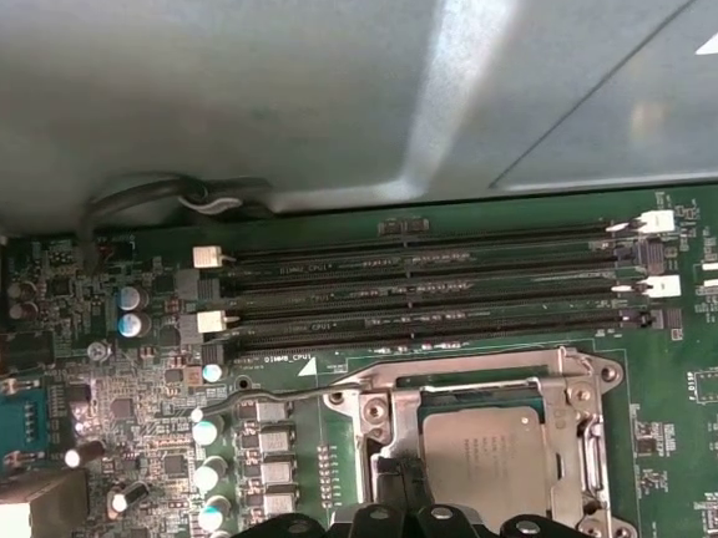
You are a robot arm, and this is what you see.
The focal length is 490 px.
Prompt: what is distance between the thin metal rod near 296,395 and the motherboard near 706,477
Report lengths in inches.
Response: Approximately 5.7 inches.

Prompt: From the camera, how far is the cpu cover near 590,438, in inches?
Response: Approximately 6.3 inches.

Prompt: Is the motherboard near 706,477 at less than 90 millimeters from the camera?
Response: Nope.

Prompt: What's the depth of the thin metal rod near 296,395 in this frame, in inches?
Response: Approximately 6.6 inches.

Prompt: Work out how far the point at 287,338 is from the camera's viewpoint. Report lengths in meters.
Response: Approximately 0.170 meters.

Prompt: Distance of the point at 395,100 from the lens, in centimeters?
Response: Approximately 9.4 centimeters.

